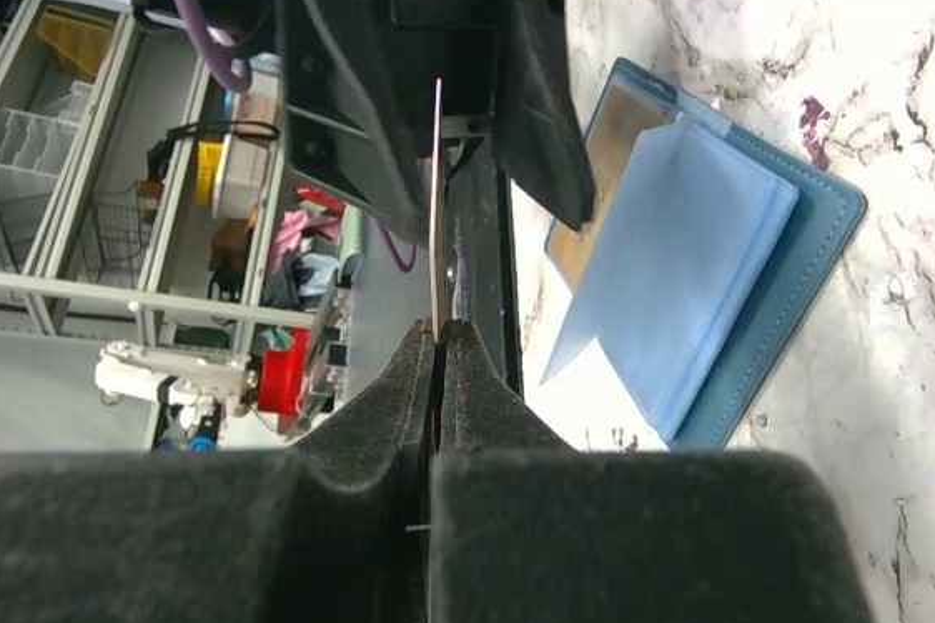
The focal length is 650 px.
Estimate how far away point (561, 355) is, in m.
0.312
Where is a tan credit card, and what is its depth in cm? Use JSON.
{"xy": [624, 115], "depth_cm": 27.8}
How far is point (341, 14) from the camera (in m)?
0.196
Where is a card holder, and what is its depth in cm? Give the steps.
Pixel: (687, 237)
Endpoints: (616, 369), (729, 145)
Apparent size = √((729 − 616)² + (369 − 145)²) = 251 px
Actual size ≈ 9.2 cm
Distance = focal length × actual size / apparent size = 650 × 9.2 / 251 = 23.8 cm
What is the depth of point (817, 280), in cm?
17.7
